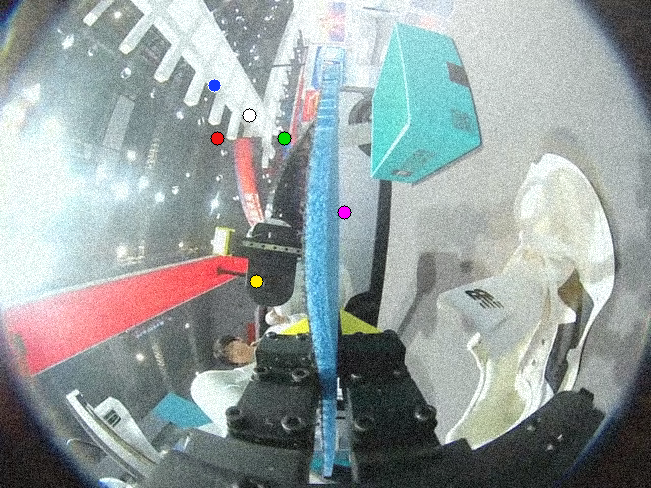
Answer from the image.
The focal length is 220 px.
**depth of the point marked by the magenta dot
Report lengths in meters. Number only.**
2.61

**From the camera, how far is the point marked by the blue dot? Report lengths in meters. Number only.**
4.25

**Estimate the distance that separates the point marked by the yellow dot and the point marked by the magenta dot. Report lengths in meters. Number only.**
2.38

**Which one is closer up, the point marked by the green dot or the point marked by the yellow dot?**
point marked by the yellow dot

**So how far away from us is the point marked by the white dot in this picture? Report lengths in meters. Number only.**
5.48

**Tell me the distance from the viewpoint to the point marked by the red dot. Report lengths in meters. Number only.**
5.05

